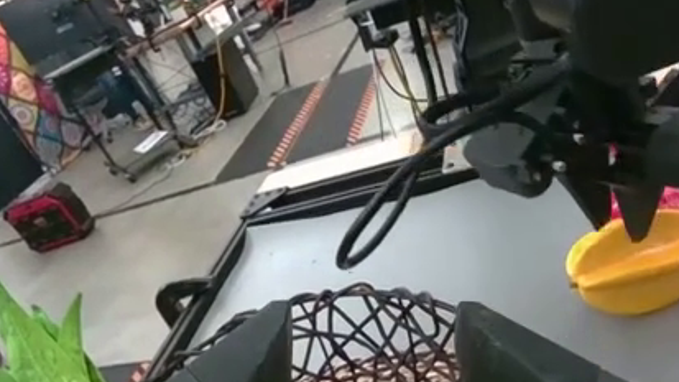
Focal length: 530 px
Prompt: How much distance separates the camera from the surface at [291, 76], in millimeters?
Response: 4383mm

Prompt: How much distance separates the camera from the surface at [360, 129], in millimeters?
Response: 3015mm

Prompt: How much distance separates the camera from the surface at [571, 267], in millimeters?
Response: 392mm

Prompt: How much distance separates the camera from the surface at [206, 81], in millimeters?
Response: 4162mm

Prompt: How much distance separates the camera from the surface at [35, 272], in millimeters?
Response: 3244mm

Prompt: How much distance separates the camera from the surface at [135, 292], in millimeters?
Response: 2510mm

